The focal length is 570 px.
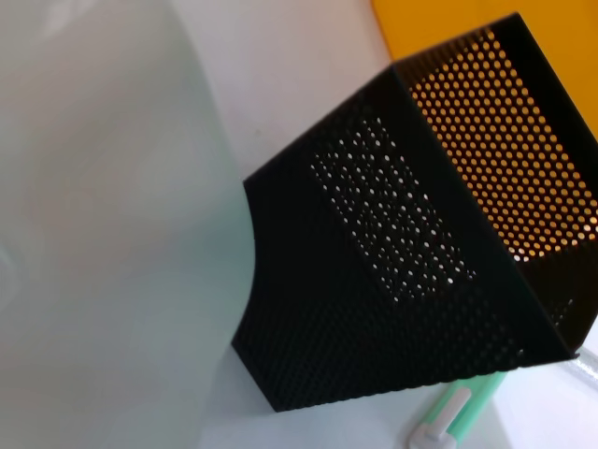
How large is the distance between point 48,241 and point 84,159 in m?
0.031

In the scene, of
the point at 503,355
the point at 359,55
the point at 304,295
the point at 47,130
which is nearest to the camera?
the point at 503,355

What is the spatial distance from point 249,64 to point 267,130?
33 millimetres

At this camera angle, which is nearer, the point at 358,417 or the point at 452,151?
the point at 452,151

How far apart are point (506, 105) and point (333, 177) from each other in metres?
0.071

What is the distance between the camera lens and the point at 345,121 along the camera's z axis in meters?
0.129

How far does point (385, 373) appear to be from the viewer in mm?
152

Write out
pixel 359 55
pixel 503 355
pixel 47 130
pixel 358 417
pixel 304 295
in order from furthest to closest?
pixel 359 55 > pixel 358 417 > pixel 47 130 > pixel 304 295 > pixel 503 355

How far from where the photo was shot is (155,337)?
0.588 feet

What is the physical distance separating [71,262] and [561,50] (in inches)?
8.00

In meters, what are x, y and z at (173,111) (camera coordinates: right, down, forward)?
(-0.045, -0.043, 0.215)

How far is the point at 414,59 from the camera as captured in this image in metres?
0.124

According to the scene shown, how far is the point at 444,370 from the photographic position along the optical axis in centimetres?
13.9

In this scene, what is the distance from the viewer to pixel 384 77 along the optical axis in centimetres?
11.8

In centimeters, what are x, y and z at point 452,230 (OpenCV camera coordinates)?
(3.4, 0.1, 12.2)

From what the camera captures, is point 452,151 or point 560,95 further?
point 452,151

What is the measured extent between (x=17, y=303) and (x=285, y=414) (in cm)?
9.4

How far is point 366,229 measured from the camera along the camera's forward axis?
13.7cm

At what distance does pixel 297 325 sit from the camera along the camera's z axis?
16.8 cm

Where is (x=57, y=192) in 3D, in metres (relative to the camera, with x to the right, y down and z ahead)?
(-0.073, -0.011, 0.179)

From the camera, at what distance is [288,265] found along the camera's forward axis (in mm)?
159

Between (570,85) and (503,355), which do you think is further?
(570,85)

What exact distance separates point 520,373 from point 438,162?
200 millimetres
